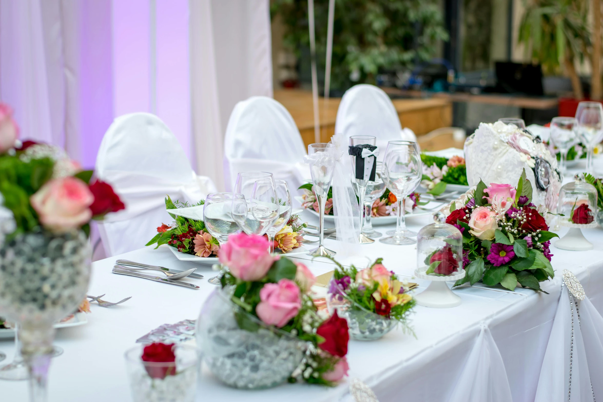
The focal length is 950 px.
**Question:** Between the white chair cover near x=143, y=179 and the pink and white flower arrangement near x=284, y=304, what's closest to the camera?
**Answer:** The pink and white flower arrangement

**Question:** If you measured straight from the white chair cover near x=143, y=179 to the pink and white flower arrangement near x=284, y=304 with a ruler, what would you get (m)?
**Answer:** 1.36 m

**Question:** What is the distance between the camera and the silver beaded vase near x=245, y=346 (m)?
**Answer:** 1.30 m

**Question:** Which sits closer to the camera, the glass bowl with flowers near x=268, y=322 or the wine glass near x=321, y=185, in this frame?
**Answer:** The glass bowl with flowers

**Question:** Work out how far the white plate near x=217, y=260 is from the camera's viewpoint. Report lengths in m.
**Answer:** 1.81 m

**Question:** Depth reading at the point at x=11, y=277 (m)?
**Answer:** 1.18 m

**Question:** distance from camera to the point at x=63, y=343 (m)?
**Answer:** 1.47 m

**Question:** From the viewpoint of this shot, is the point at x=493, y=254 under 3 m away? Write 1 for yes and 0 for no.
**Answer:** 1

